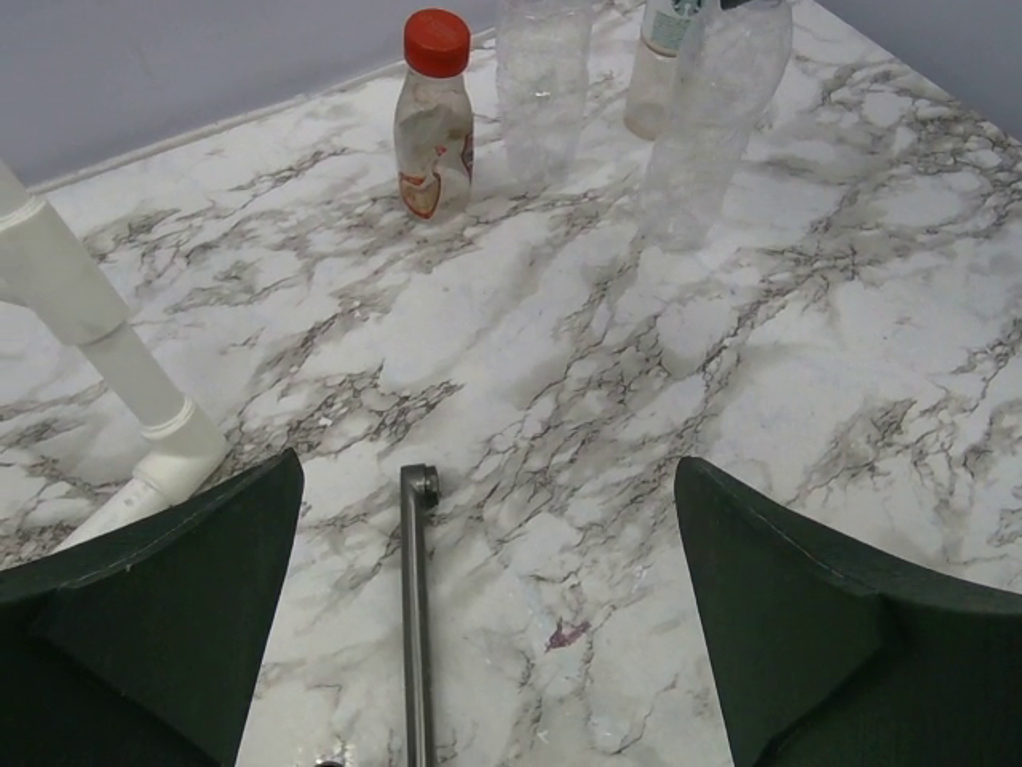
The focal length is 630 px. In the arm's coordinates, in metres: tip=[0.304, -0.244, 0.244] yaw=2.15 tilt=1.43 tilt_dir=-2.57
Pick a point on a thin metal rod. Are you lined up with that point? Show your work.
Thin metal rod: pixel (417, 608)
Where the gripper would land if it went straight down: (489, 644)
Gap right in the picture: about -0.038 m
Gap up in the picture: about 0.013 m
Picture right, in the arm's axes = (cos(yaw), sin(yaw)) = (cos(2.15), sin(2.15)) = (-0.547, 0.837)
Picture up, in the arm's axes = (-sin(yaw), cos(yaw)) = (-0.837, -0.547)
Move = gap right * picture right + gap up * picture up = -0.038 * (-0.547, 0.837) + 0.013 * (-0.837, -0.547) = (0.010, -0.039) m
New position = tip + move = (0.304, -0.244) + (0.010, -0.039) = (0.314, -0.283) m
Distance to move = sqrt(0.010^2 + (-0.039)^2) = 0.040 m
Lined up (within 0.02 m)? 0.040 >= 0.02, so no
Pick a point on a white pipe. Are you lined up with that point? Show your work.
White pipe: pixel (96, 336)
Where the gripper would land if it went straight down: (489, 644)
Gap right in the picture: about -0.190 m
Gap up in the picture: about 0.116 m
Picture right, in the arm's axes = (cos(yaw), sin(yaw)) = (cos(2.15), sin(2.15)) = (-0.547, 0.837)
Picture up, in the arm's axes = (-sin(yaw), cos(yaw)) = (-0.837, -0.547)
Move = gap right * picture right + gap up * picture up = -0.190 * (-0.547, 0.837) + 0.116 * (-0.837, -0.547) = (0.007, -0.222) m
New position = tip + move = (0.304, -0.244) + (0.007, -0.222) = (0.311, -0.466) m
Distance to move = sqrt(0.007^2 + (-0.222)^2) = 0.222 m
Lined up (within 0.02 m)? 0.222 >= 0.02, so no
